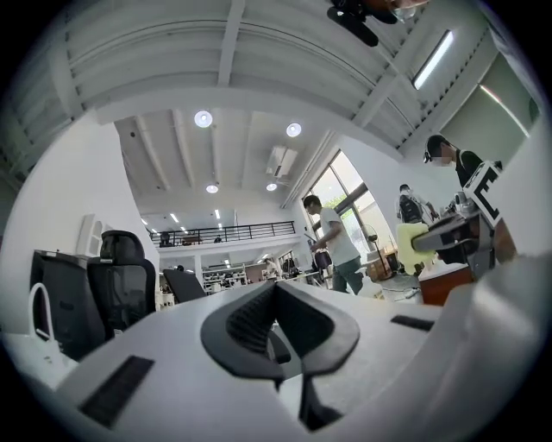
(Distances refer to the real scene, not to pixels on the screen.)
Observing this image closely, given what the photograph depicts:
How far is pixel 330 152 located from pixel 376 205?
8.224ft

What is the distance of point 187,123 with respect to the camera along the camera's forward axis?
3.356 meters

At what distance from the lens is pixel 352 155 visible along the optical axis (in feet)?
11.255

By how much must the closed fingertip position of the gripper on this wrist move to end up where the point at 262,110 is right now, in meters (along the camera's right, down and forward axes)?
(-0.119, -1.128, 0.978)

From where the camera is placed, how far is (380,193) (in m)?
2.778

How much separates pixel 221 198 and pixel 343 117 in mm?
6016

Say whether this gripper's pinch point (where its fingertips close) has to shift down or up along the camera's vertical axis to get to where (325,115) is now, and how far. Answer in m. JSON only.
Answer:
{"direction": "up", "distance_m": 1.251}

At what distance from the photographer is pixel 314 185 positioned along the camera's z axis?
5.763 metres

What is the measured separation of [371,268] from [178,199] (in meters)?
7.628

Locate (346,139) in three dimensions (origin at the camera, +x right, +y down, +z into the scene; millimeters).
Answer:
(2339, -2540, 3514)

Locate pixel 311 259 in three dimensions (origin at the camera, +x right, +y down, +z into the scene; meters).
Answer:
(1.699, 1.851, 5.549)

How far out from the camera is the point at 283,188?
689.8cm

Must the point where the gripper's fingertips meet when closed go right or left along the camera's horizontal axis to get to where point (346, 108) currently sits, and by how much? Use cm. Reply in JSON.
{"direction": "right", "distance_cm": 100.5}

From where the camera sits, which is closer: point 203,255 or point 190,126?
point 190,126

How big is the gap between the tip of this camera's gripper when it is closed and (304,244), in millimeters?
6263

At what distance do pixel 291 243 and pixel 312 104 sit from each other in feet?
19.207

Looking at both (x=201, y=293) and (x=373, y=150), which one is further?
(x=373, y=150)

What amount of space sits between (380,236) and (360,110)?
3253 millimetres

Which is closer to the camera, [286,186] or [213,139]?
[213,139]

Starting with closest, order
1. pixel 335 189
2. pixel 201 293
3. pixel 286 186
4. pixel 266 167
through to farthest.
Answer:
pixel 201 293 → pixel 335 189 → pixel 266 167 → pixel 286 186

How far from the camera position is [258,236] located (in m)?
6.052

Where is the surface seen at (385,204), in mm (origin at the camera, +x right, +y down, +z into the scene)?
(2815, -352, 2701)

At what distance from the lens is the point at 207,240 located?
530.3cm

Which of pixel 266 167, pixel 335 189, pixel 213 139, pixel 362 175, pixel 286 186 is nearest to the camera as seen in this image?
pixel 362 175

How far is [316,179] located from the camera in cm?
551.0

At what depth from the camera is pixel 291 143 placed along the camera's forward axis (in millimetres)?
4846

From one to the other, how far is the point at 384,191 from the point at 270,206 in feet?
17.129
